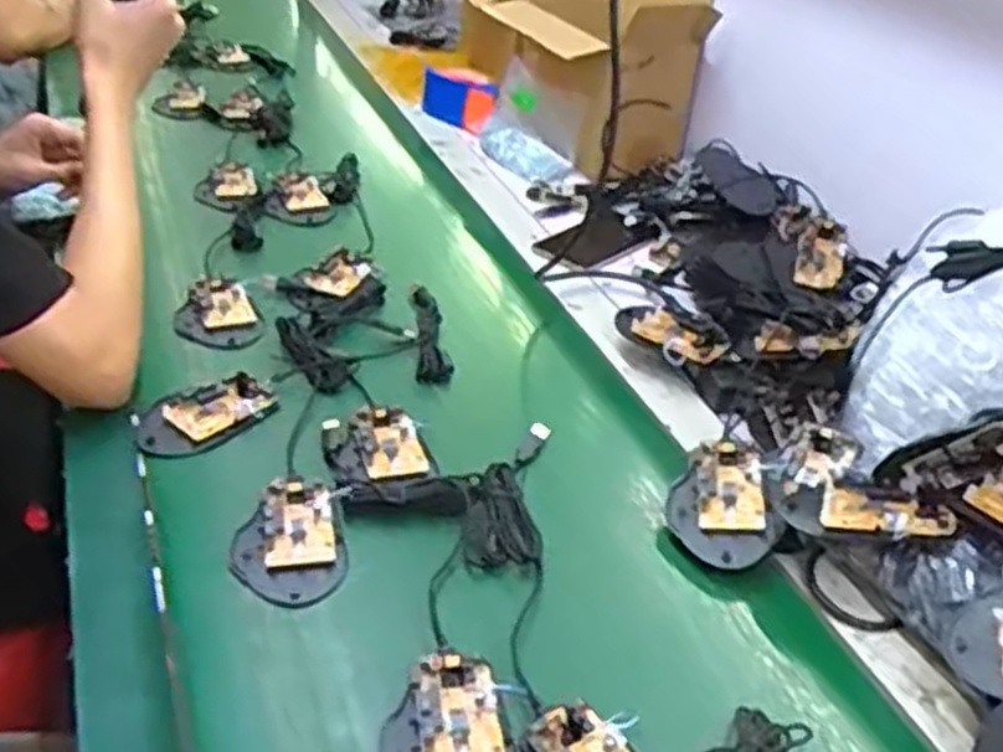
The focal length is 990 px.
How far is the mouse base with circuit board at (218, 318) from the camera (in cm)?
89.7
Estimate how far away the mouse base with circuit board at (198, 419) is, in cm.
76.7
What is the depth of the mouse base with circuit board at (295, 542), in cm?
65.9
